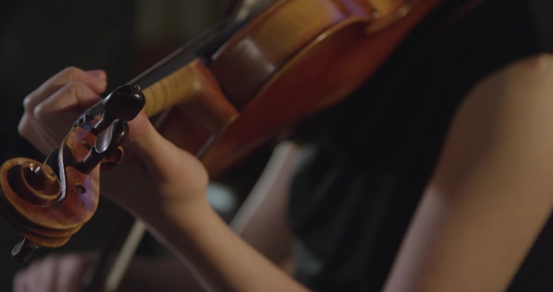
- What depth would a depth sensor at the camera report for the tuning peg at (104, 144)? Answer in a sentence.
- The photo places the tuning peg at (104, 144) at a depth of 40.7 centimetres.
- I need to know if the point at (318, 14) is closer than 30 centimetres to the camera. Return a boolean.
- false
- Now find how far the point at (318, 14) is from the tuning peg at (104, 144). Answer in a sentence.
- The direct distance between the tuning peg at (104, 144) and the point at (318, 14) works out to 21.4 centimetres.
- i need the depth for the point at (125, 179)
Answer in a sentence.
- From the viewpoint of this photo, the point at (125, 179) is 50.0 centimetres away.
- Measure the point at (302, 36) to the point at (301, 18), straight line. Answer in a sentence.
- Going straight from the point at (302, 36) to the point at (301, 18) covers 1.2 centimetres.
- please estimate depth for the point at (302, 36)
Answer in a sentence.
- The estimated depth of the point at (302, 36) from the camera is 55.4 centimetres.
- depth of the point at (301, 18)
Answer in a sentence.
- The distance from the camera to the point at (301, 18) comes out to 55.5 centimetres.
